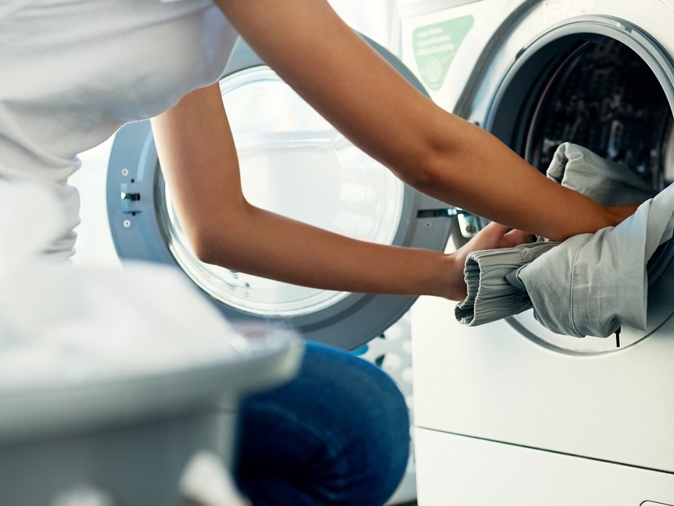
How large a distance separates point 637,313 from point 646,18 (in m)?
0.36

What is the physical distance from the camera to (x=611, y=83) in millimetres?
1331

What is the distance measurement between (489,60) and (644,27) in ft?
0.91

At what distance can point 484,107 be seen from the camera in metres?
1.23

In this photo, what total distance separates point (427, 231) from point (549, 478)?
38 centimetres

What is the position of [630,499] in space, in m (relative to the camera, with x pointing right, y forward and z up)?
(0.37, 1.06, -0.31)

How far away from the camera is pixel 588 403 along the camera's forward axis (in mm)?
1102

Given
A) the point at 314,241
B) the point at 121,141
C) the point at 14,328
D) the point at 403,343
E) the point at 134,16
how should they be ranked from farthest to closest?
1. the point at 403,343
2. the point at 121,141
3. the point at 314,241
4. the point at 134,16
5. the point at 14,328

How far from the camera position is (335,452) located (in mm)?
642

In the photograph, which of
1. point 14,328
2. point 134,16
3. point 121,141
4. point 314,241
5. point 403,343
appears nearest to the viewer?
point 14,328

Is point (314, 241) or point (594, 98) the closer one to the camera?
point (314, 241)

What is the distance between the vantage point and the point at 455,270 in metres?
1.01

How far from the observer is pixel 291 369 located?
385 millimetres

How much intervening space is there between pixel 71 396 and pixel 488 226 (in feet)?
2.70

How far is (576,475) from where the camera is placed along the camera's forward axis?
3.68 ft

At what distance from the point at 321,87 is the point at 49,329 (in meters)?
0.34

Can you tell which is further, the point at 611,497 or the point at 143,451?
the point at 611,497

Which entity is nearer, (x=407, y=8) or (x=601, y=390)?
(x=601, y=390)

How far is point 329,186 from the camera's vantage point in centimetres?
128

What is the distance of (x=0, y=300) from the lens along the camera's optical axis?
0.31 metres

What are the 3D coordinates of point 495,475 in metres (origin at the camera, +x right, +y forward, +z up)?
(0.24, 1.25, -0.33)

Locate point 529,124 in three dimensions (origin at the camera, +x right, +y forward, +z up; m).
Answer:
(0.29, 1.27, 0.20)

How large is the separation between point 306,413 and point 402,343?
38.5 inches
